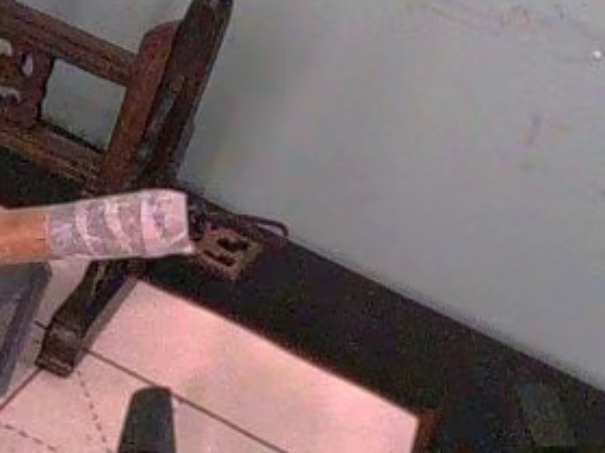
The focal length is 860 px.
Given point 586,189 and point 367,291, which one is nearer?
point 586,189

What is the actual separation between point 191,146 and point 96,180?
0.424ft

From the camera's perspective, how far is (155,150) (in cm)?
31.7

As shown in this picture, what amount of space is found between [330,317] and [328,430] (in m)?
0.072

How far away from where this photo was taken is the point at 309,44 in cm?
41.1

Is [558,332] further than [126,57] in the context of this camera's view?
Yes

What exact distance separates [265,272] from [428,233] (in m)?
0.085

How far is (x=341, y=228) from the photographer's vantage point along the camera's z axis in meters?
0.449

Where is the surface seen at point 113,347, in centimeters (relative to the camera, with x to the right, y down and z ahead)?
(-7.4, 4.7, 34.1)

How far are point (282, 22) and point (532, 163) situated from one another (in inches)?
5.42

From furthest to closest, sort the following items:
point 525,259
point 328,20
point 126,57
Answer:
1. point 525,259
2. point 328,20
3. point 126,57

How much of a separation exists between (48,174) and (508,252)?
229mm

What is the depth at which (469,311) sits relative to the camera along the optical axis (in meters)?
0.450

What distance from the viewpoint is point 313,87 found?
1.377 ft

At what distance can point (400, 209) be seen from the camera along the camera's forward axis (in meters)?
0.435

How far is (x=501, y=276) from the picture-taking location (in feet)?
1.430

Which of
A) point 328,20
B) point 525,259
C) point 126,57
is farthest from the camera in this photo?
point 525,259

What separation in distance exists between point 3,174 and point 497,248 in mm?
243

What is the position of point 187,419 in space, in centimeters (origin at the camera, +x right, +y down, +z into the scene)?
(-4.3, 7.1, 32.6)

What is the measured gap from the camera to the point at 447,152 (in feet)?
1.363

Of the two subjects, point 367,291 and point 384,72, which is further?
point 367,291

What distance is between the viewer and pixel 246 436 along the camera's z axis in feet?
1.080

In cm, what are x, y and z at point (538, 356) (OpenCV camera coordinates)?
(12.3, 6.7, 45.1)
